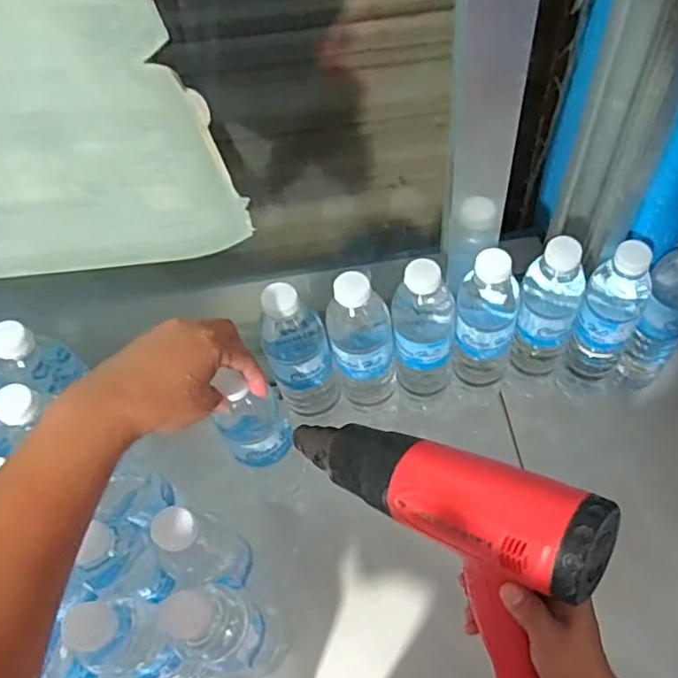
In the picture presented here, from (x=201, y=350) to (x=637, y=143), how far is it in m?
0.40

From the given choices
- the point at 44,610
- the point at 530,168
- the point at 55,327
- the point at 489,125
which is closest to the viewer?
the point at 44,610

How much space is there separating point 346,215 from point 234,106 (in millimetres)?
525

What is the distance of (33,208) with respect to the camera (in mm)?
511

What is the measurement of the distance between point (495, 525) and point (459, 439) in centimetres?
33.4

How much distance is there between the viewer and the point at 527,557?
13.20 inches

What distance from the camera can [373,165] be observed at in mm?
831

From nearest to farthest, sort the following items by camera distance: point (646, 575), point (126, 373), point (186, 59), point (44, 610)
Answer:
point (44, 610) < point (126, 373) < point (646, 575) < point (186, 59)

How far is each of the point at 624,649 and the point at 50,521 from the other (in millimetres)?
510

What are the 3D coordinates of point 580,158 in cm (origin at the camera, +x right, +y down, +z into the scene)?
(24.6, -17.1, 61.5)

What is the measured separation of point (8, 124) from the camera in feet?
1.50

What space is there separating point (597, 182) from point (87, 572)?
565 millimetres

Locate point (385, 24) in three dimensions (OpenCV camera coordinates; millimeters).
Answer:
(59, -310, 702)

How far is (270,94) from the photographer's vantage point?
1.04 metres

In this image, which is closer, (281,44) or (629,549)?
(629,549)

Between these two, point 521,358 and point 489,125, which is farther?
point 521,358

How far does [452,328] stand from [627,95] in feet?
0.79

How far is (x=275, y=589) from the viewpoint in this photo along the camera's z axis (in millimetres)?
580

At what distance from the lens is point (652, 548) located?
1.788 ft

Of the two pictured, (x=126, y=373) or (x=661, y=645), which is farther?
(x=661, y=645)

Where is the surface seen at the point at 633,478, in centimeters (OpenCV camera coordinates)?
(32.4, 15.3, 59.5)

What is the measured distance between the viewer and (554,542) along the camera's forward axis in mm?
326

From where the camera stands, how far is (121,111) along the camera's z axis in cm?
45.4
